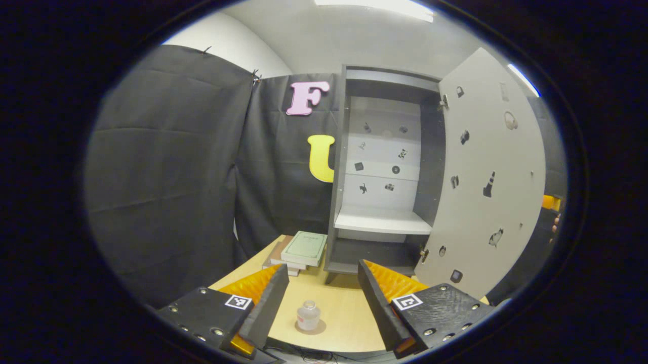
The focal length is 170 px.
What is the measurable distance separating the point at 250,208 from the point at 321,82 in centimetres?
120.4

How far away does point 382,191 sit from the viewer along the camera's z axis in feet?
2.519

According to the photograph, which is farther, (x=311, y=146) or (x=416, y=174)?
(x=311, y=146)

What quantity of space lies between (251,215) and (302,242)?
1.712 ft

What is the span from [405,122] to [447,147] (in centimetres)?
36.4

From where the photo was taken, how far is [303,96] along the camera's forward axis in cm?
102.8

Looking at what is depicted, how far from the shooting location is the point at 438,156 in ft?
1.623

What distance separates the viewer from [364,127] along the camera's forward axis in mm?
759

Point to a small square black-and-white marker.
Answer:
(238,302)

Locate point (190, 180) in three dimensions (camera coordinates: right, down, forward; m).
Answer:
(-0.788, -0.025, 0.727)

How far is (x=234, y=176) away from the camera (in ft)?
3.426

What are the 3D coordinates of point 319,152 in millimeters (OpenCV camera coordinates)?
(-20, -231, 1006)

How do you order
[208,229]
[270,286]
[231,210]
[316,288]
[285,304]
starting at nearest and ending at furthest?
[270,286] → [285,304] → [316,288] → [208,229] → [231,210]

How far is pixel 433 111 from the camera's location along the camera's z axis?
1.653 feet

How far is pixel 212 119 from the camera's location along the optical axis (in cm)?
81.9

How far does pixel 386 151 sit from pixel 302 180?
545mm

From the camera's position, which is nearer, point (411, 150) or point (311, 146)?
point (411, 150)

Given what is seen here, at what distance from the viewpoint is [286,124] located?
104.4cm
